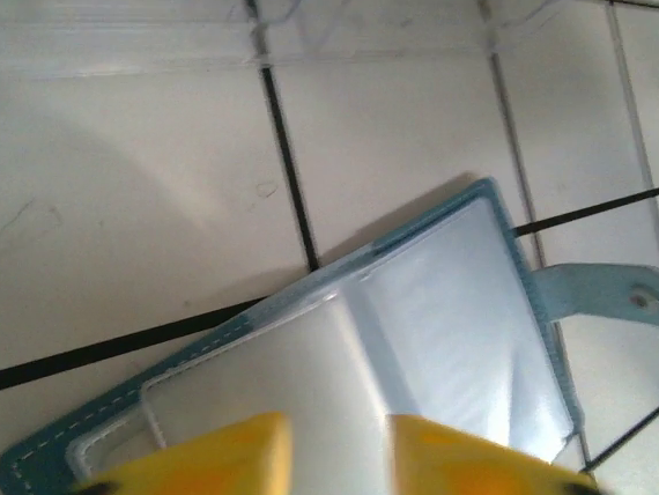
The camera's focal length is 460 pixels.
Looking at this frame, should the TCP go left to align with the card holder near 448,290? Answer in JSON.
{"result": false}
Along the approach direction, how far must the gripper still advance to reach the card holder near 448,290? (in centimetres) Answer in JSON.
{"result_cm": 5.6}
